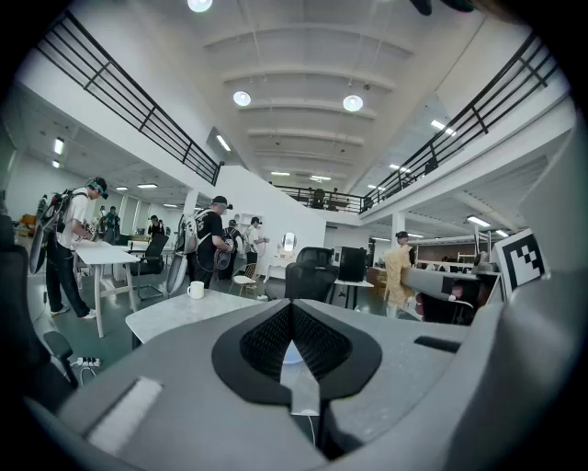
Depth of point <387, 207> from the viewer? Estimated at 372 cm.
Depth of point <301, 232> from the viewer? Estimated at 413 cm.
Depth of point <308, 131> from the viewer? Estimated at 489 cm.
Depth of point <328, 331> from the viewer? Estimated at 7 cm.
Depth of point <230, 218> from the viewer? Estimated at 403 cm.
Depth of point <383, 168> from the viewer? Estimated at 486 cm.
